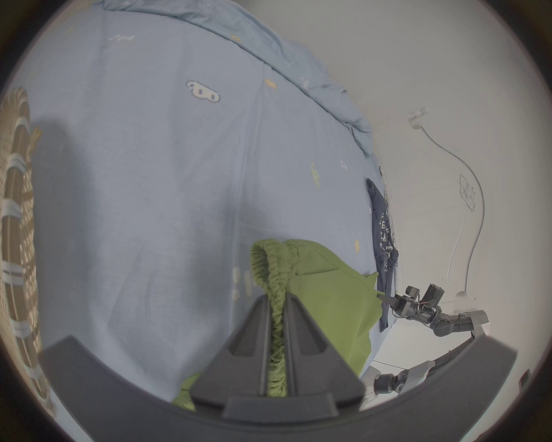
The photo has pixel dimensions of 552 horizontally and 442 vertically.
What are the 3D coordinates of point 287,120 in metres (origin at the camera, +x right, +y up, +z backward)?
(0.021, 0.201, -0.262)

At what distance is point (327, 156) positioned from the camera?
0.343 meters

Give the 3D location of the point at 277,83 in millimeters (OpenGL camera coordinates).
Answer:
(2, 333, -281)

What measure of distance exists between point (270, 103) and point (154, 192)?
0.852 ft

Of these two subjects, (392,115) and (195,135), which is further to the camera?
(392,115)

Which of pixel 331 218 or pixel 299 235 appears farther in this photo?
pixel 331 218

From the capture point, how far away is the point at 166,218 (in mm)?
110

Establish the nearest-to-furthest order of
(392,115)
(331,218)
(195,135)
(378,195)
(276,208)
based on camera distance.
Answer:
(195,135) → (276,208) → (331,218) → (378,195) → (392,115)

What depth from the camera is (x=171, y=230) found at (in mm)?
111

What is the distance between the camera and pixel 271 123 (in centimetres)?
22.7

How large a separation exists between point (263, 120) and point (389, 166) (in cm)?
110.1

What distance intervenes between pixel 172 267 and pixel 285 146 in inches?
9.26

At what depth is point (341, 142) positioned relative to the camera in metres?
0.468

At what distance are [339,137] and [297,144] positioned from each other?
1.022 feet

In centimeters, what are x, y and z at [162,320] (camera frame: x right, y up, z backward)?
(-9.5, -8.2, -9.0)

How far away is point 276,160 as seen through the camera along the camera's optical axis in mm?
217

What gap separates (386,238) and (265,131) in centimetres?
68.5

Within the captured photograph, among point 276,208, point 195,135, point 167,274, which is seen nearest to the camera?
point 167,274

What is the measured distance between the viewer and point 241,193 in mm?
165

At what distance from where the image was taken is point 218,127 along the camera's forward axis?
15.9 centimetres

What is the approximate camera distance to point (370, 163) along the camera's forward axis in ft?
2.572

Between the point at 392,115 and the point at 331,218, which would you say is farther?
the point at 392,115

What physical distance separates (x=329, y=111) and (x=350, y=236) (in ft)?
1.538
